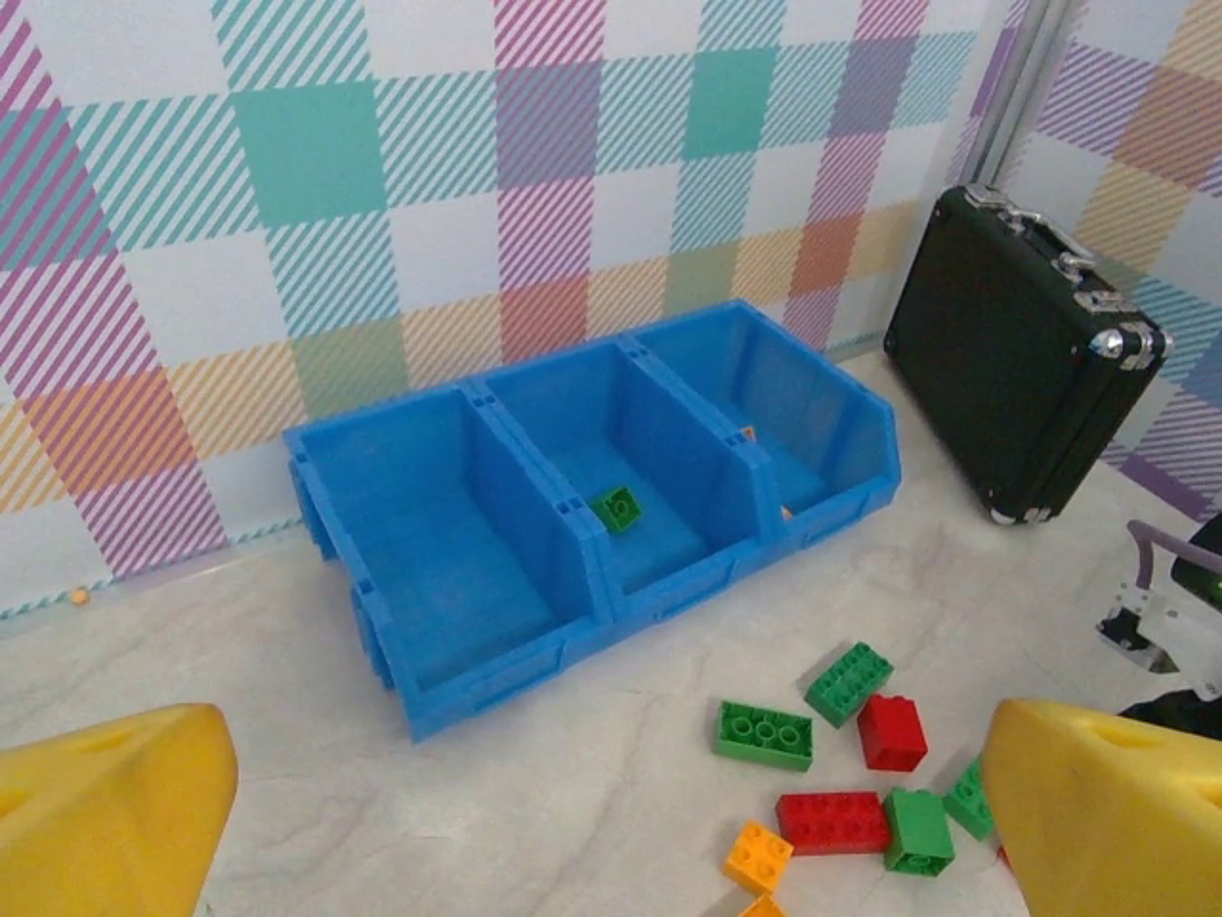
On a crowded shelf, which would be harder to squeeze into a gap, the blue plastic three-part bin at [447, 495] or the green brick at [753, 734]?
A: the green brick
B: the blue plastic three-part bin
B
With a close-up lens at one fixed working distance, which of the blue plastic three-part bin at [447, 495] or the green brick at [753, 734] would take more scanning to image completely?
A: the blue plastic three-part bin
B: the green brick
A
